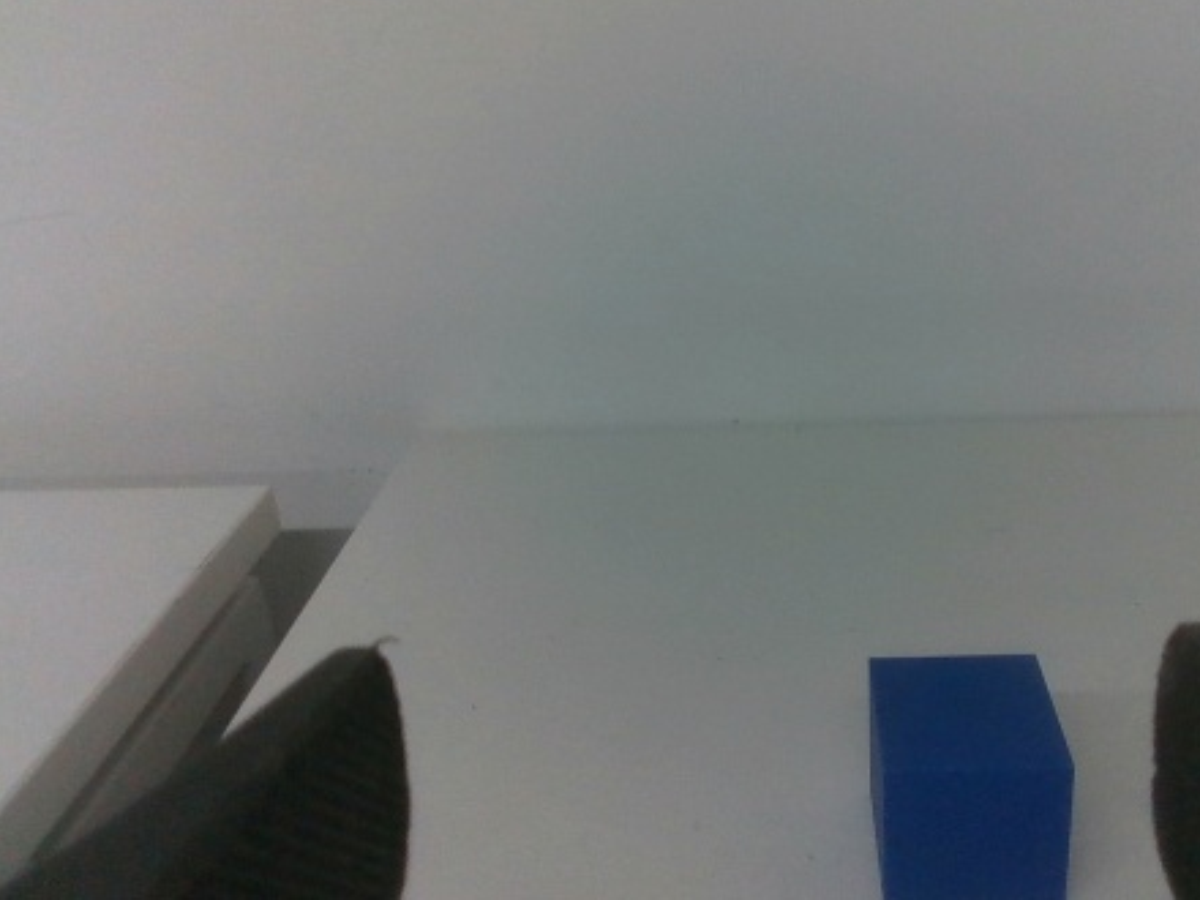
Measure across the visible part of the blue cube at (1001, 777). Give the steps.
Real size ≈ 5.0 cm
Edges: (874, 777), (1073, 777)
Apparent size = 1073 − 874 = 199 px
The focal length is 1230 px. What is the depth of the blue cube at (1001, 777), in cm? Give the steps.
Distance = focal length × real size ÷ apparent size = 1230 × 5.0 ÷ 199 = 30.9 cm
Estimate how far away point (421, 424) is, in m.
0.66
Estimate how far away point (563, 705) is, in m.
0.44
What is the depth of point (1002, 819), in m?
0.32
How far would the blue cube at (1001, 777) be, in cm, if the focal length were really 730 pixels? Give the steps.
Distance = focal length × real size ÷ apparent size = 730 × 5.0 ÷ 199 = 18.3 cm
